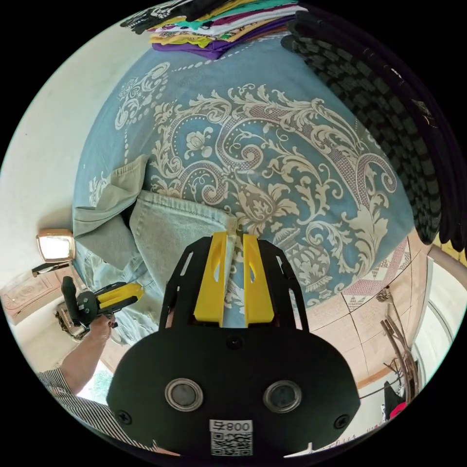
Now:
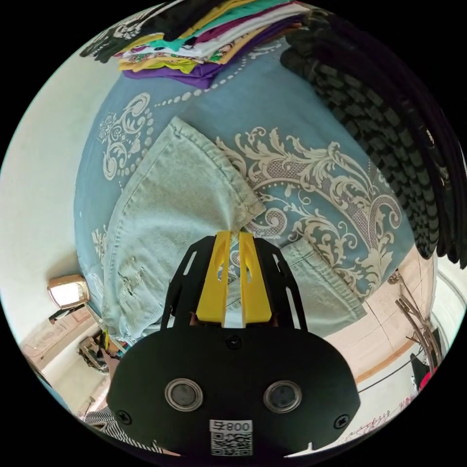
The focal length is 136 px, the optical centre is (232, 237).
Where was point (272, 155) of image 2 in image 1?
[256, 102]
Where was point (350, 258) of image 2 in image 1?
[334, 209]
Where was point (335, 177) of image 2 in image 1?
[318, 125]
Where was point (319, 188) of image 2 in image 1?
[300, 130]
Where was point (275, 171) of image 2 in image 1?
[257, 113]
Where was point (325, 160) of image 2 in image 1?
[308, 110]
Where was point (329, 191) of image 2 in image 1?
[309, 135]
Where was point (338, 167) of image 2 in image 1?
[321, 117]
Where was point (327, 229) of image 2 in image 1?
[307, 171]
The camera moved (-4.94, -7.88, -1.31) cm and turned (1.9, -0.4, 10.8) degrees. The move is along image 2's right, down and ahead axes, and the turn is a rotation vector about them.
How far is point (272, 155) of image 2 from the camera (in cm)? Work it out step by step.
In image 1: (256, 102)
Lens distortion: too large to triangulate
Depth ≈ 14.6 cm
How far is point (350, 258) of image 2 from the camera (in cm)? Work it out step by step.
In image 1: (334, 209)
Lens distortion: too large to triangulate
Depth ≈ 14.9 cm
